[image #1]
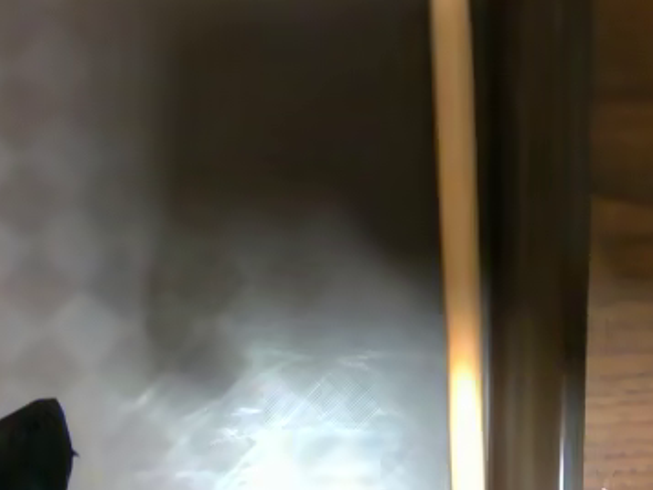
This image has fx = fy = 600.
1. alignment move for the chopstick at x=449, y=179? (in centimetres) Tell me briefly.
Correction is 1.4 cm to the right and 3.2 cm up.
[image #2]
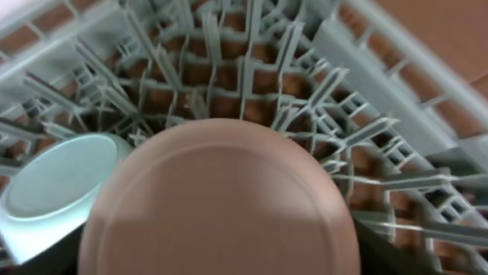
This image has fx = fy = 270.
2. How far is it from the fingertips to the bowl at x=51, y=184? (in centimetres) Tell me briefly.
Distance is 15.6 cm.
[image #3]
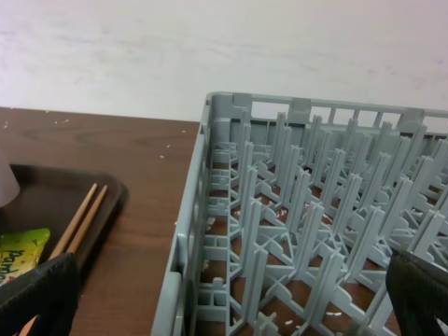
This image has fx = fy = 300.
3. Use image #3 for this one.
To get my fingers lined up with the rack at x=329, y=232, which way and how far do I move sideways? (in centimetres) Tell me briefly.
Roughly 11.0 cm to the right for the rack at x=329, y=232.
